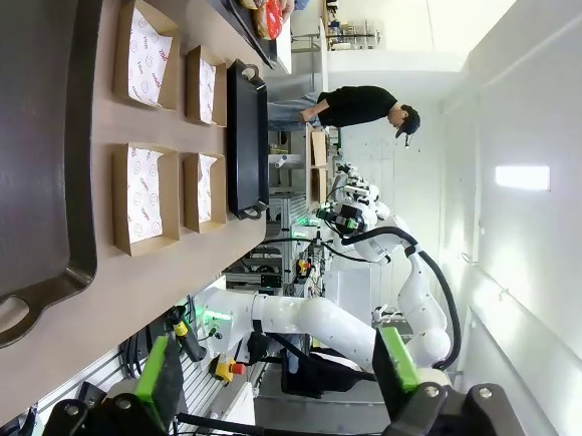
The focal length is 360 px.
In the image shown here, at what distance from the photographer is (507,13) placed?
8.382ft

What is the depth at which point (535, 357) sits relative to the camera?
2255 mm

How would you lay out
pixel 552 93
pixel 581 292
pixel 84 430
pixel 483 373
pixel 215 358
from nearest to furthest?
pixel 84 430, pixel 215 358, pixel 581 292, pixel 552 93, pixel 483 373

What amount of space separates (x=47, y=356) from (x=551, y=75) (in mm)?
3071

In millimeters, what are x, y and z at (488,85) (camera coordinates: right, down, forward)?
(2073, -1390, 3257)

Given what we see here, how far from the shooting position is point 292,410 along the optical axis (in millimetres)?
3678

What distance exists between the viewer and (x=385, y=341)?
0.118m

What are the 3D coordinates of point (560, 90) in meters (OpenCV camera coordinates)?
(1.940, -0.915, 1.987)

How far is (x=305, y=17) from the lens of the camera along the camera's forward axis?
3.946m

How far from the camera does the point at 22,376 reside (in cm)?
25.9

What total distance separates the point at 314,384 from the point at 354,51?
3.829 metres

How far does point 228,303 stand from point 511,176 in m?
2.953

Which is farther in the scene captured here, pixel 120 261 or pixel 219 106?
pixel 219 106

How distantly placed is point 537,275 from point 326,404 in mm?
2541

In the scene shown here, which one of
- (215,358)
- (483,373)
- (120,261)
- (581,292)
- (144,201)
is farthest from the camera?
(483,373)

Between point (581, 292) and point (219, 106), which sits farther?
point (581, 292)

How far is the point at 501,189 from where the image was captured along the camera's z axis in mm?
3120

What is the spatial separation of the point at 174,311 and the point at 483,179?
3.671 metres

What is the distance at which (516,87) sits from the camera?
2669 mm

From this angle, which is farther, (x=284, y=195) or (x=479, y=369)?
(x=479, y=369)

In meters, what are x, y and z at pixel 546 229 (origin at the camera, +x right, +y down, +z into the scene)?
(1.953, 0.085, 2.301)

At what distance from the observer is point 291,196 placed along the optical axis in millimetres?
2635

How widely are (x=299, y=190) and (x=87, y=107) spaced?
7.664 ft
